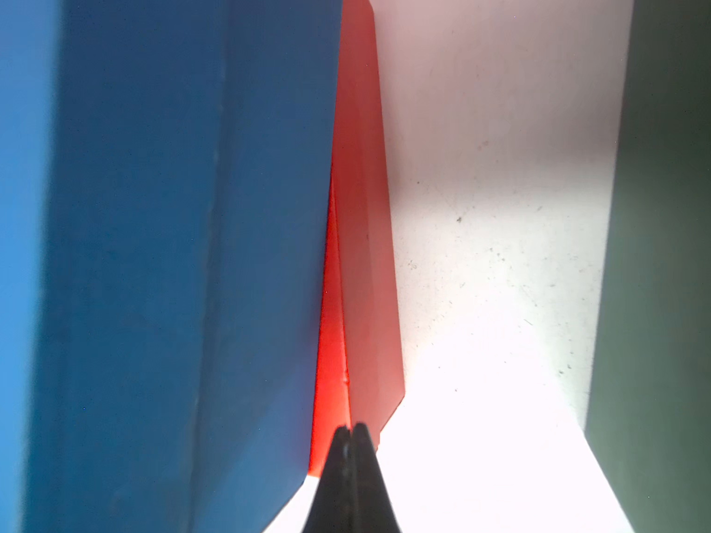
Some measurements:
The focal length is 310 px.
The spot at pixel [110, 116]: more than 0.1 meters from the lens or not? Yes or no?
No
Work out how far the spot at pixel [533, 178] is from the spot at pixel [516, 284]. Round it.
0.08 meters
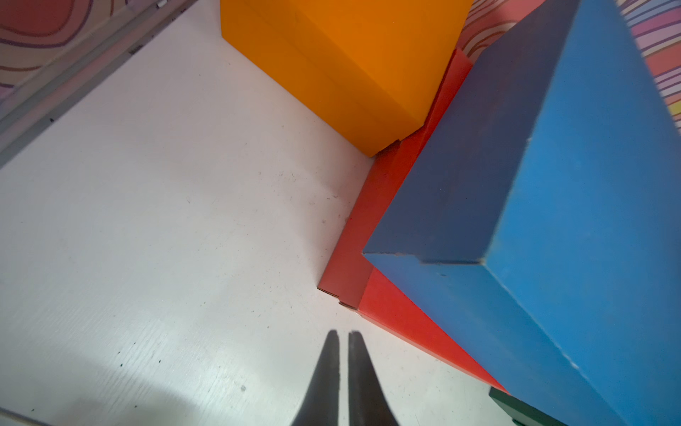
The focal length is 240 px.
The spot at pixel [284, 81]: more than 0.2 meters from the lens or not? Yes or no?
Yes
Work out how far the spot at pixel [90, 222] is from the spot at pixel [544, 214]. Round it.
0.36 meters
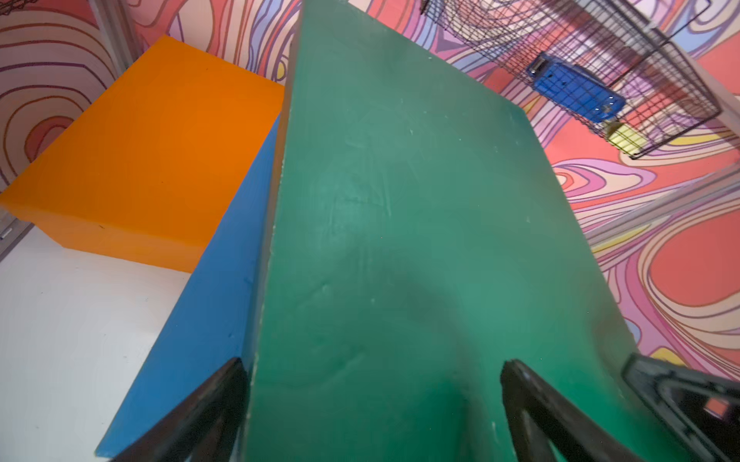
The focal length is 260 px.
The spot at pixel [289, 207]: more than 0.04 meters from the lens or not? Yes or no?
Yes
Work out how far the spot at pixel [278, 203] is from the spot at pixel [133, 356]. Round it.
0.38 meters
